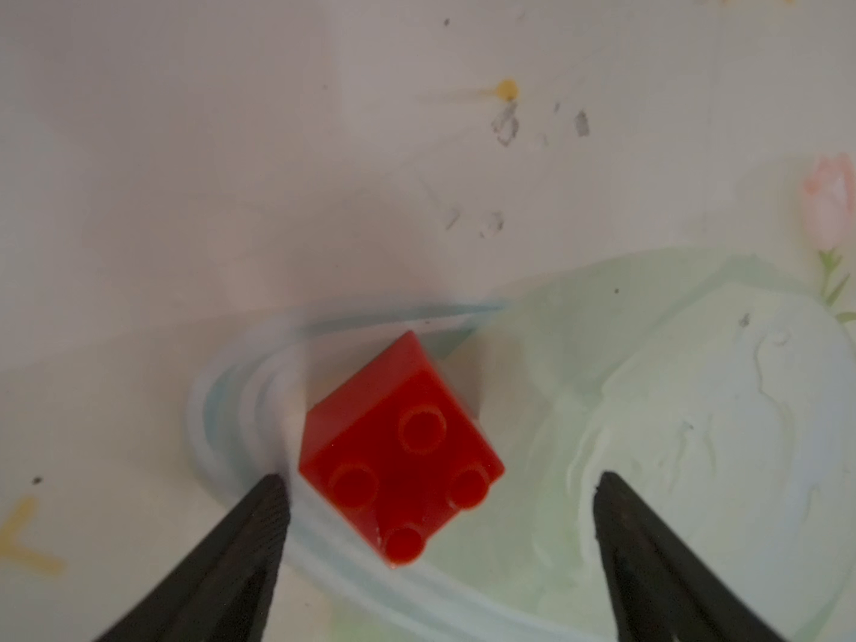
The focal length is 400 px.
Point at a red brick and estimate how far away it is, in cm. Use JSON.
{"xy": [398, 452], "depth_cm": 8.6}
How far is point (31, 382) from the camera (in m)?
0.084
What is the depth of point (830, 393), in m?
0.144
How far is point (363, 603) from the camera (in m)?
0.112
